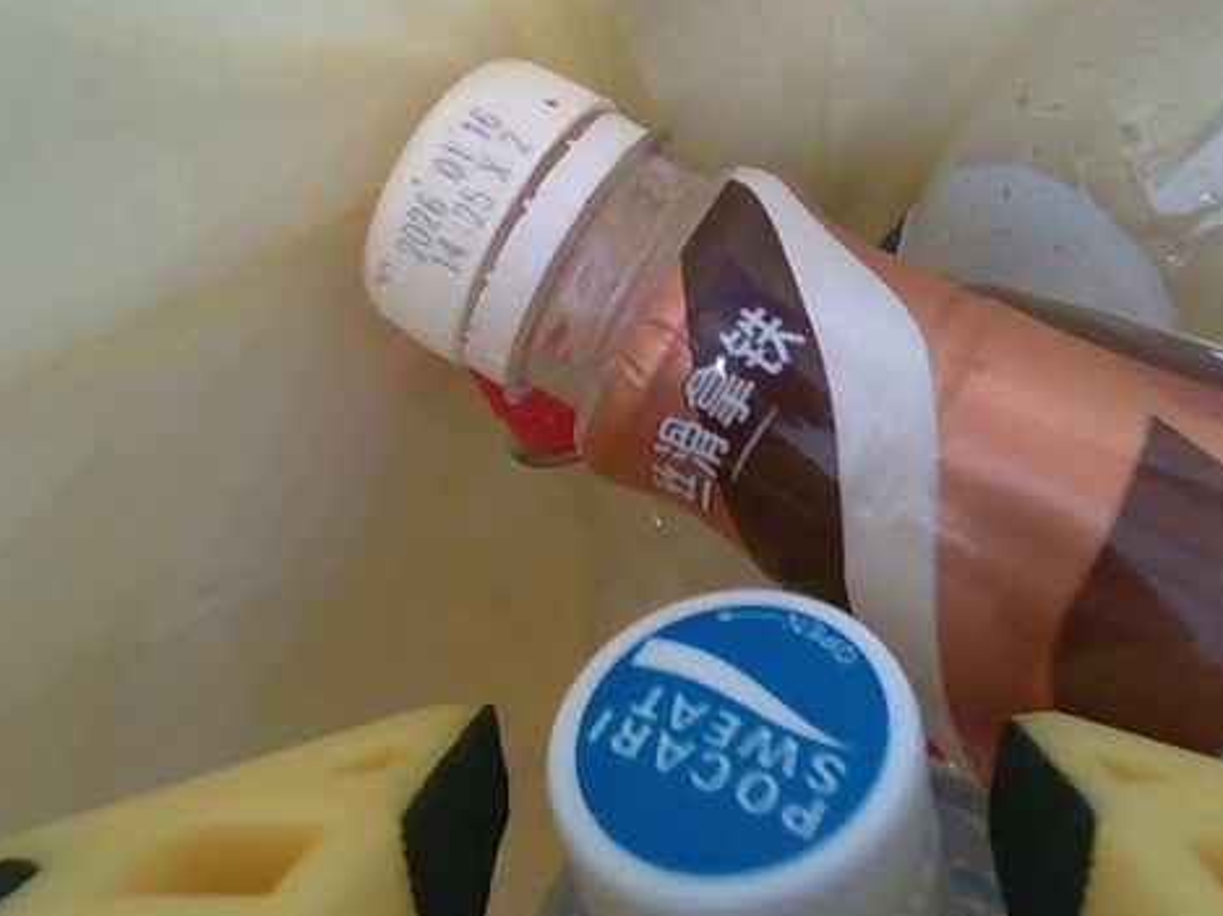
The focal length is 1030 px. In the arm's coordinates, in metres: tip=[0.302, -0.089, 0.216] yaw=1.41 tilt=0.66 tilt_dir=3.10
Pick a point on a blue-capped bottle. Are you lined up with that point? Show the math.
Blue-capped bottle: at (736, 755)
Spot straight below the gripper: (750, 758)
Offset right in the image: about 0.001 m
Offset up in the image: about 0.003 m
Image right, in the arm's axes = (cos(yaw), sin(yaw)) = (cos(1.41), sin(1.41)) = (0.160, 0.987)
Image up, in the arm's axes = (-sin(yaw), cos(yaw)) = (-0.987, 0.160)
Move = offset right * image right + offset up * image up = 0.001 * (0.160, 0.987) + 0.003 * (-0.987, 0.160) = (-0.003, 0.001) m
Goal = tip + move = (0.302, -0.089) + (-0.003, 0.001) = (0.299, -0.088) m
Distance to move = sqrt((-0.003)^2 + 0.001^2) = 0.003 m
Lined up (within 0.02 m)? 0.003 < 0.02, so yes
